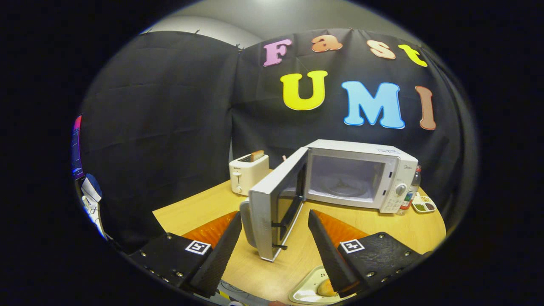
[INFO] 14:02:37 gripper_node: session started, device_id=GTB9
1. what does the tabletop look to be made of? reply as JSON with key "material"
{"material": "wood"}
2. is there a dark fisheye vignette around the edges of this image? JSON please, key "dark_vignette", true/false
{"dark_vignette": true}
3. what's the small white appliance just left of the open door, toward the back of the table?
It's a toaster.
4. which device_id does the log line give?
GTB9
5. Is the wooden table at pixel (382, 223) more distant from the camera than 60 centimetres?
no
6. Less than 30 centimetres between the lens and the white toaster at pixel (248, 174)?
no
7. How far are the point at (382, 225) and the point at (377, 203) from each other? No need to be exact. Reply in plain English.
~10 centimetres
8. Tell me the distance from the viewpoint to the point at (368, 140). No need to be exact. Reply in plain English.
It's about 62 centimetres away.
